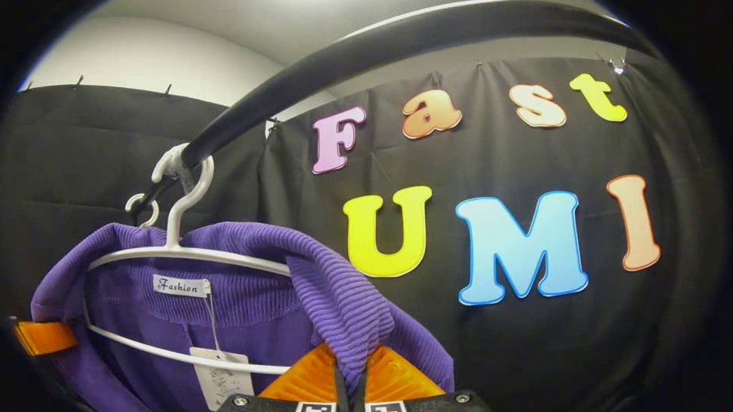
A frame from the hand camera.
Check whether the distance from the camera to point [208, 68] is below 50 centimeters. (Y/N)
N
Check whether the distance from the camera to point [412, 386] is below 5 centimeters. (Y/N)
N
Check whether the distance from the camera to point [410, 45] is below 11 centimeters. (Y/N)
Y
